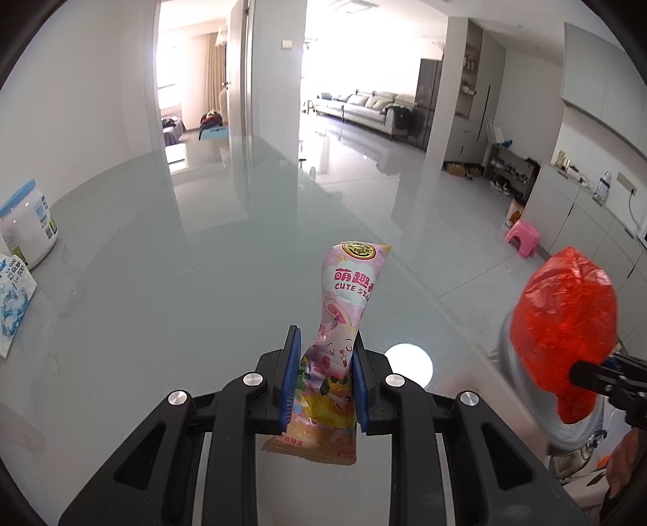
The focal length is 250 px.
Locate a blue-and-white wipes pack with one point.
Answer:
(12, 300)

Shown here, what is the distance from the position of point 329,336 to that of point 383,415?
0.139ft

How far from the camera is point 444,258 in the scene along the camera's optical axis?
5.067ft

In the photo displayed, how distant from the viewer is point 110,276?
252 mm

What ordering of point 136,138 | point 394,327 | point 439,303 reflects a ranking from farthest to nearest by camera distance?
1. point 136,138
2. point 439,303
3. point 394,327

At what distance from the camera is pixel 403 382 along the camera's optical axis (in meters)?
0.074

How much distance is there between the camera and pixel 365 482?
130mm

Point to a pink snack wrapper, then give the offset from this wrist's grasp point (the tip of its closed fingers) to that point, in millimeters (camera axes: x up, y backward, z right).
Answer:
[344,324], offset (13, 30, 9)

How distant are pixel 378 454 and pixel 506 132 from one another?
14.374 feet

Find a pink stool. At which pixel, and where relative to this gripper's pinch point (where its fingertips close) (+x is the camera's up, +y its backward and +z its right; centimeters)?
(524, 237), offset (33.0, -149.6, 174.7)

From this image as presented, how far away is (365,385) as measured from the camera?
0.077 meters

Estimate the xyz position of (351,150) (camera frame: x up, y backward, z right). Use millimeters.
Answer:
(1669, -3146, 382)

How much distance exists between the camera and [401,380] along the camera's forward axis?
2.93 inches

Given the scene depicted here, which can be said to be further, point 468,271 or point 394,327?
point 468,271

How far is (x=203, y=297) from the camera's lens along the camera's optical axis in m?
0.246

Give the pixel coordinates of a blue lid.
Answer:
(18, 196)

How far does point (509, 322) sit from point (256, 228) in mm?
387

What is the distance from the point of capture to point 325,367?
0.095m

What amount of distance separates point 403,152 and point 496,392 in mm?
3916

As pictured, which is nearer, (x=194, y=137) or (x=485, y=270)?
(x=485, y=270)

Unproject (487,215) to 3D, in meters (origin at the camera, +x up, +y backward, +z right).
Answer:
(0.587, -2.144, 1.715)

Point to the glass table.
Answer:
(162, 304)
